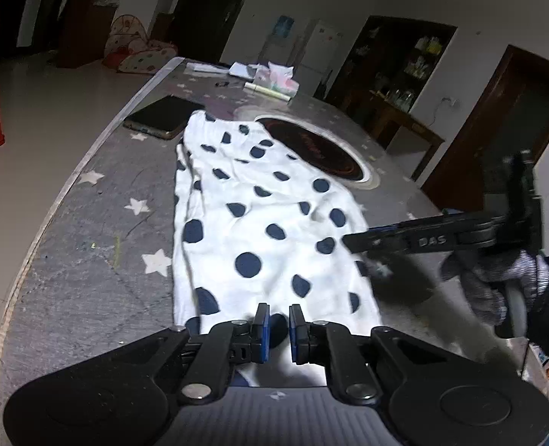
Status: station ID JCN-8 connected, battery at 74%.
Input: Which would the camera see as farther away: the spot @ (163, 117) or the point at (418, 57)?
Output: Depth comparison of the spot @ (163, 117) and the point at (418, 57): the farther is the point at (418, 57).
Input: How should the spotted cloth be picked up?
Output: Pinch a raised fold of the fabric gently and lift it slowly so it doesn't drag other things along.
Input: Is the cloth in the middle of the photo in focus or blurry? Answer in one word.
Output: Focused
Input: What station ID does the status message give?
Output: JCN-8
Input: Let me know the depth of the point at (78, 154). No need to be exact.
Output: Relative to the camera, the point at (78, 154) sits at a depth of 1.3 m.
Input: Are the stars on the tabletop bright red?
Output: No, the stars on the tabletop are a pale, whitish colour.
